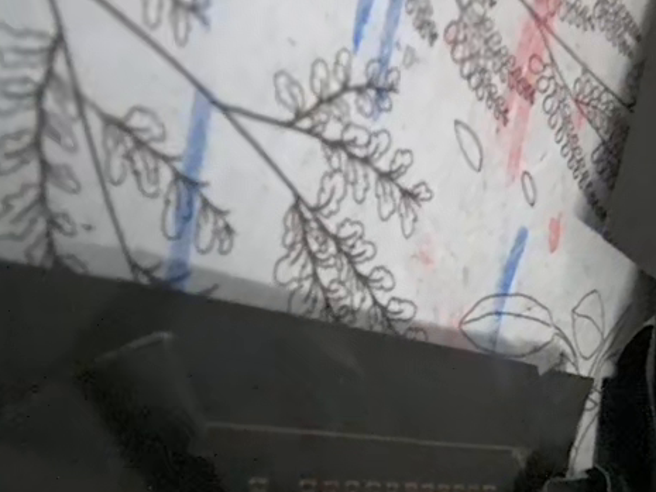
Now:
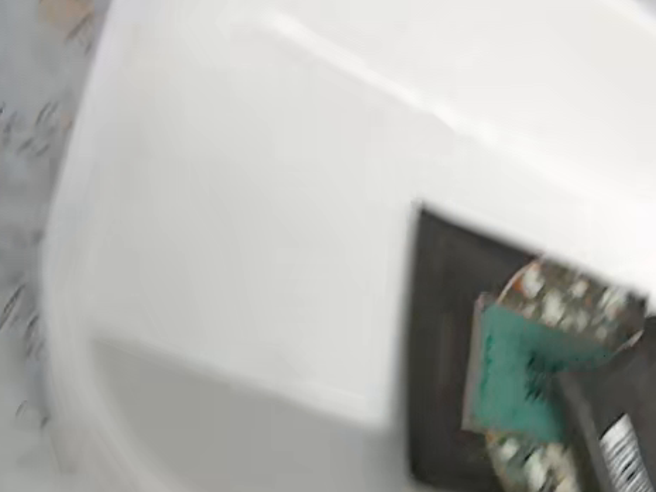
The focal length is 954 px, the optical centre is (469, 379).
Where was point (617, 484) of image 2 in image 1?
out of view
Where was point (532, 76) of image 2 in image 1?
out of view
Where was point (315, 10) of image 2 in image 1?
out of view
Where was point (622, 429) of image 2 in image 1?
out of view
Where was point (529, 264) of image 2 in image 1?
out of view
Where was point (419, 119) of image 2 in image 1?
out of view
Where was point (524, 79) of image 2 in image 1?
out of view
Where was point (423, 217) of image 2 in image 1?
out of view
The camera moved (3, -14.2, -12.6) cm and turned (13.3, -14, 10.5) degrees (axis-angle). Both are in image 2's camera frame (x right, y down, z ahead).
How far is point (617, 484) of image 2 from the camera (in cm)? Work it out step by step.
In image 1: out of view, so can't triangulate
Depth ≈ 28.0 cm
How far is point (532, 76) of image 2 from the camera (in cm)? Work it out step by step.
In image 1: out of view, so can't triangulate
Depth ≈ 28.5 cm
